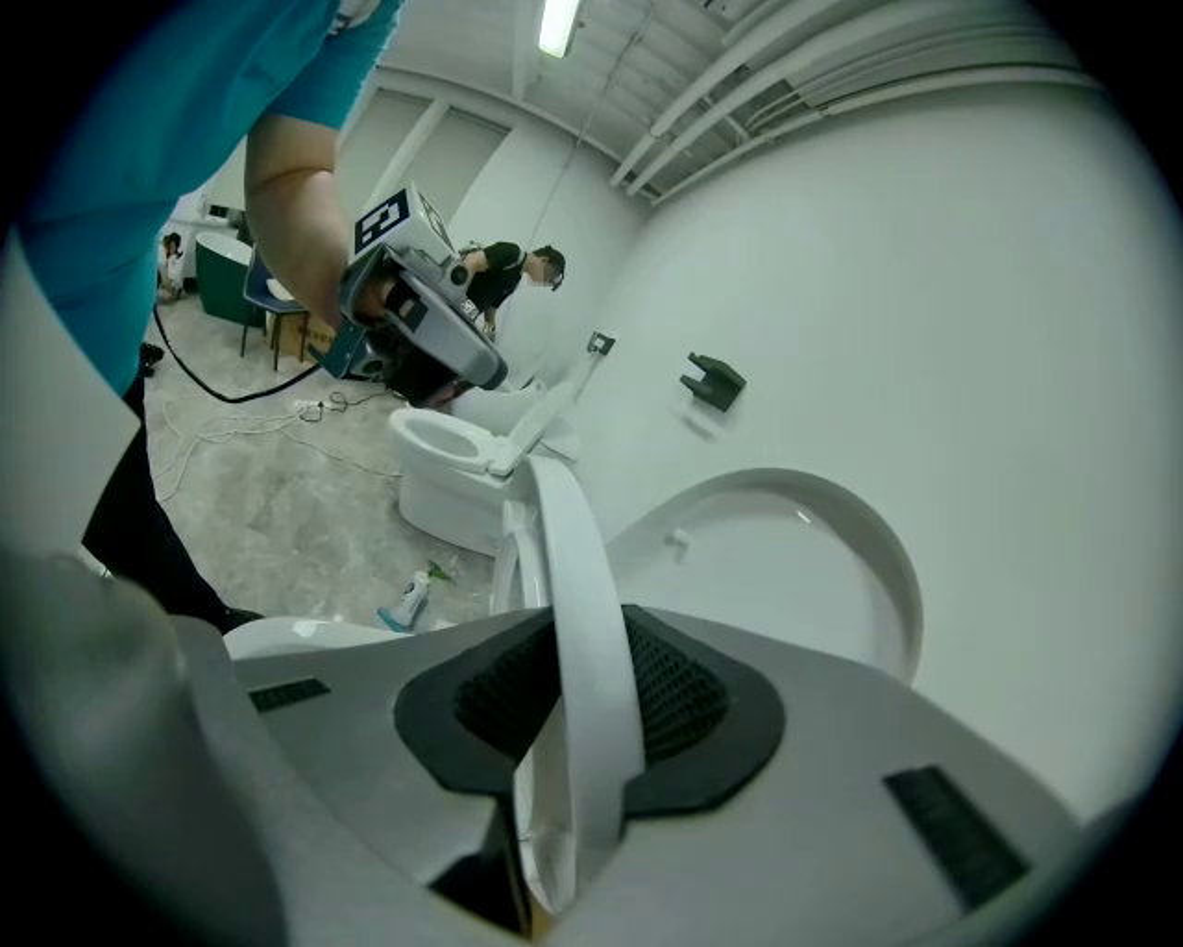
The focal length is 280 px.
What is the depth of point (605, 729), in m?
0.062
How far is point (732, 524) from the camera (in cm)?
30.9
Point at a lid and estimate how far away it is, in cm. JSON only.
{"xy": [527, 431], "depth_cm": 108.2}
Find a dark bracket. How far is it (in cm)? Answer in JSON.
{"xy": [721, 385], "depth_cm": 69.1}
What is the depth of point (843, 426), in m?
0.407
